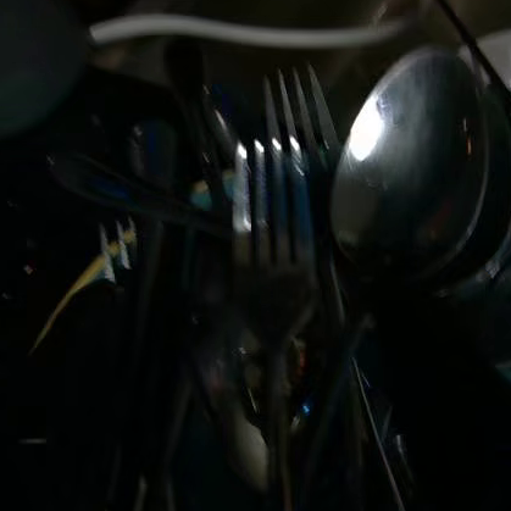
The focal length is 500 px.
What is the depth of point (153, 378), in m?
0.091
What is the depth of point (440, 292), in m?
0.101
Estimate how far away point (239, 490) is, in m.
0.090
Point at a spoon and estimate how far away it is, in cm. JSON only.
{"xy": [410, 184], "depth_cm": 11.0}
